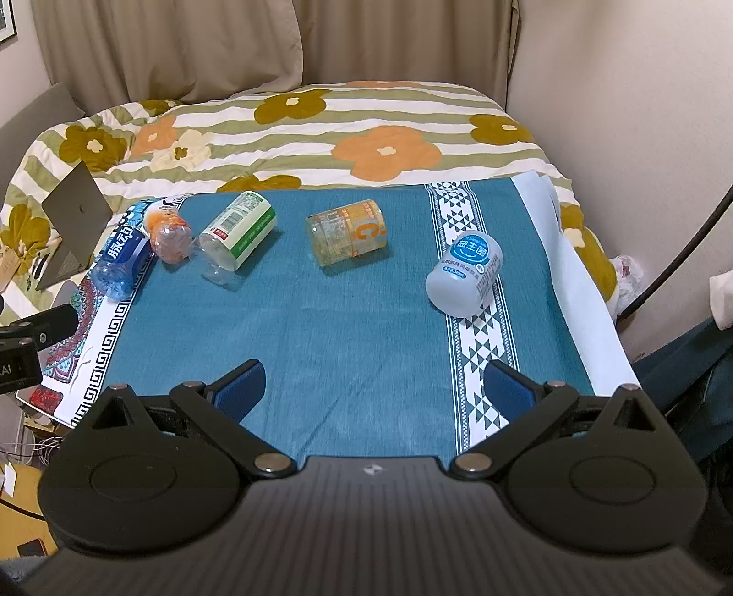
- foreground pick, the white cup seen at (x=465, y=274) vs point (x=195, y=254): the white cup seen at (x=465, y=274)
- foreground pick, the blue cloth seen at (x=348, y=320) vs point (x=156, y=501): point (x=156, y=501)
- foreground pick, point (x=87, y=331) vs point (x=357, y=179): point (x=87, y=331)
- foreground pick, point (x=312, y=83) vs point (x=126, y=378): point (x=126, y=378)
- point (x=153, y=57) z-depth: 107.1 cm
